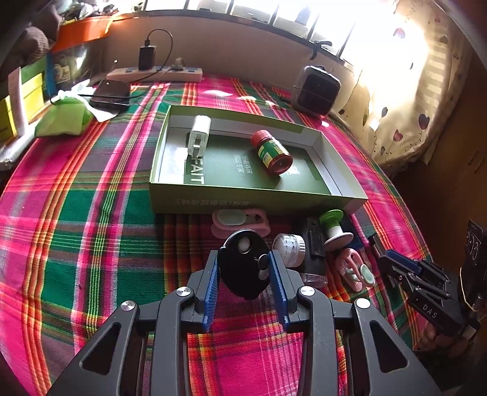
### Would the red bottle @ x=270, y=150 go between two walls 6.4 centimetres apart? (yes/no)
yes

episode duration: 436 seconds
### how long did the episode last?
the episode lasted 436 seconds.

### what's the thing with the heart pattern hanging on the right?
a curtain

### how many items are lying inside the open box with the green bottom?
there are two items in the box.

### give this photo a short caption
robot gripper over a cluttered plaid table

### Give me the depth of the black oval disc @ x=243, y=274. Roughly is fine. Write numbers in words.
eleven centimetres

